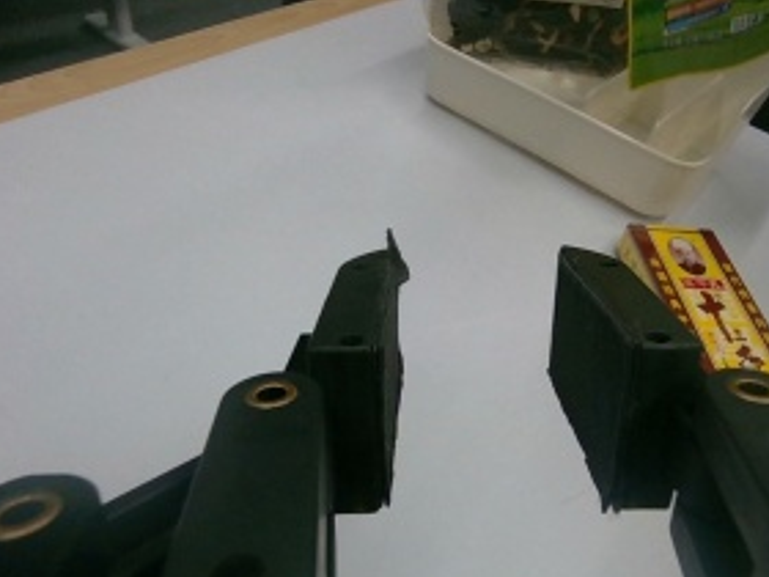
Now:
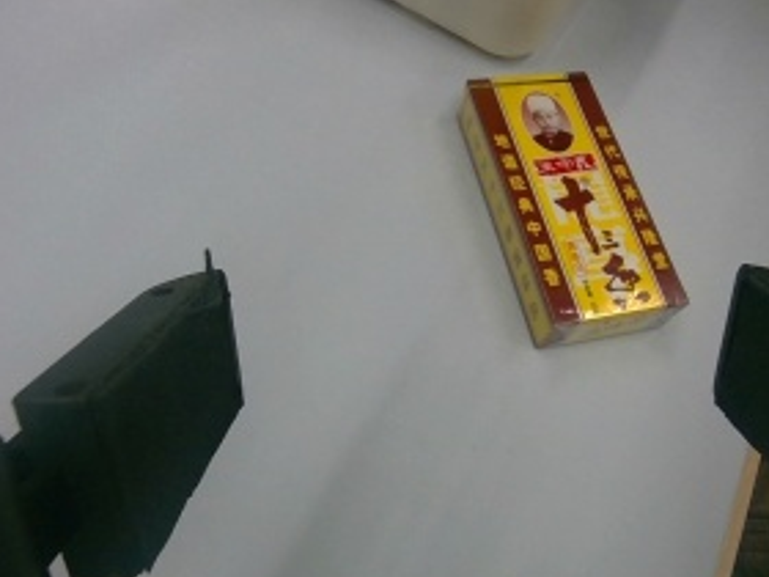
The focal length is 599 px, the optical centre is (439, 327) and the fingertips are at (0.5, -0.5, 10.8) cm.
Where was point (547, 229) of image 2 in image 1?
[693, 321]
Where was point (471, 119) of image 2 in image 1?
[630, 247]
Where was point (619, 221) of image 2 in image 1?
[745, 324]
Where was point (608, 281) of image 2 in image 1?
[740, 361]
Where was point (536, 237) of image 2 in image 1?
[686, 325]
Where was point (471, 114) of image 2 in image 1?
[630, 244]
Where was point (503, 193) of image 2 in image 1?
[659, 295]
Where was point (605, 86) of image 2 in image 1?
[726, 241]
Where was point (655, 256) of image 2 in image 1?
out of view
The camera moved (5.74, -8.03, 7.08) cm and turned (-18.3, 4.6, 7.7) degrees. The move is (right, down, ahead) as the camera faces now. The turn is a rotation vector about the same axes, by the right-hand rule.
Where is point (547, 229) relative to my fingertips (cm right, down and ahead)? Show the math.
Match in image 1: (693, 321)
Lens distortion: small
Without the rotation = (693, 321) rotated by (18.3, -4.6, -7.7) degrees = (636, 93)
Parallax in y = 93 - 229 = -136 px
Pixels from centre = 93 - 327 = -234 px
Depth = (focal length * move down - pixels from centre * move ahead) / parallax = (599 * (-8.03) - (-234) * 7.08) / (-136) = (-4809.97 - (-1656.72)) / (-136) = -3153.25 / (-136) = 23.2 cm
Right of the camera = (x - centre x) * depth / focal length = (547 - 439) * 23.2 / 599 = 4.2 cm
Down from the camera = (y - centre y) * depth / focal length = (229 - 327) * 23.2 / 599 = -3.8 cm
From the fingertips = (right, down, depth) - fingertips = (4.2, -3.8, 23.2) - (0.5, -0.5, 10.8) = (3.7, -3.3, 12.4) cm
Between the fingers? no
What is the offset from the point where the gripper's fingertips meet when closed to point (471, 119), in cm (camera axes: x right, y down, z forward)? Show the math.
Match in image 1: (630, 247)
Lens distortion: small
Without the rotation = (630, 247) rotated by (18.3, -4.6, -7.7) degrees = (568, 16)
Parallax in y = 16 - 119 = -103 px
Pixels from centre = 16 - 327 = -311 px
Depth = (focal length * move down - pixels from centre * move ahead) / parallax = (599 * (-8.03) - (-311) * 7.08) / (-103) = (-4809.97 - (-2201.88)) / (-103) = -2608.09 / (-103) = 25.3 cm
Right of the camera = (x - centre x) * depth / focal length = (471 - 439) * 25.3 / 599 = 1.4 cm
Down from the camera = (y - centre y) * depth / focal length = (119 - 327) * 25.3 / 599 = -8.8 cm
From the fingertips = (right, down, depth) - fingertips = (1.4, -8.8, 25.3) - (0.5, -0.5, 10.8) = (0.9, -8.3, 14.5) cm
Between the fingers? no
